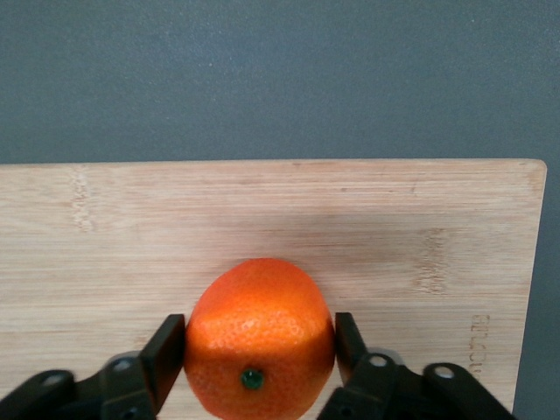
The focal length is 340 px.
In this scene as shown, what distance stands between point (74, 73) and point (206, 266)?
119 millimetres

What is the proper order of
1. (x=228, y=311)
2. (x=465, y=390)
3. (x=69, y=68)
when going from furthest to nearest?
(x=69, y=68) > (x=228, y=311) > (x=465, y=390)

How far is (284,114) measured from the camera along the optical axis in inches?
6.90

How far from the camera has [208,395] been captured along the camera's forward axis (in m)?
0.130

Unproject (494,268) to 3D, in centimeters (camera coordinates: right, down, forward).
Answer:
(11.3, 2.9, 17.9)

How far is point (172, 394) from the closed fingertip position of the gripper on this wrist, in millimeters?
74

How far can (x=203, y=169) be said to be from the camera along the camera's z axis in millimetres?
171

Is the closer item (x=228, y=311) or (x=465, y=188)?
(x=228, y=311)

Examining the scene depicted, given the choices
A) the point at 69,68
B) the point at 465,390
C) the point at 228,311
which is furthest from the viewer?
the point at 69,68

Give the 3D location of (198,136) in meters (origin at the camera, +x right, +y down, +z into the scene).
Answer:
(-0.044, -0.041, 0.177)

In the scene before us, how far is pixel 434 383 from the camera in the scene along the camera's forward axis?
99mm

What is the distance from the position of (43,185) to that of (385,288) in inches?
7.33

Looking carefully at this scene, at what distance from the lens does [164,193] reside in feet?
0.566

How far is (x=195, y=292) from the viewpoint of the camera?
0.182 m

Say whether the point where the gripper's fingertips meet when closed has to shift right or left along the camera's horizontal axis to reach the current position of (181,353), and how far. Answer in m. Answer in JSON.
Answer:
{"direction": "left", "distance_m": 0.034}

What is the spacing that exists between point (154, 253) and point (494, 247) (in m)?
0.179

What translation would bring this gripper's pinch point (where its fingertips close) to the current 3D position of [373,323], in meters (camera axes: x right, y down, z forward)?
(0.060, -0.002, 0.021)

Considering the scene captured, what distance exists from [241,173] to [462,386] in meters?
0.125

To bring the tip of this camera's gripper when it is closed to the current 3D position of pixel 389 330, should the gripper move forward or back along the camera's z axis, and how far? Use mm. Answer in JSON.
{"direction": "forward", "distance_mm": 22}

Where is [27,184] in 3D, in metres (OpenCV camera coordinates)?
(-0.131, -0.015, 0.172)

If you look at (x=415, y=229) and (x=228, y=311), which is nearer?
(x=228, y=311)

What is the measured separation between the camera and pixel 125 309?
0.184 meters

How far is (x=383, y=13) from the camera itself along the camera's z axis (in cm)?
16.7

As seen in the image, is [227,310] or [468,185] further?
[468,185]

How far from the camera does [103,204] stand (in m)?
0.174

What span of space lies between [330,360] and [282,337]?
0.092ft
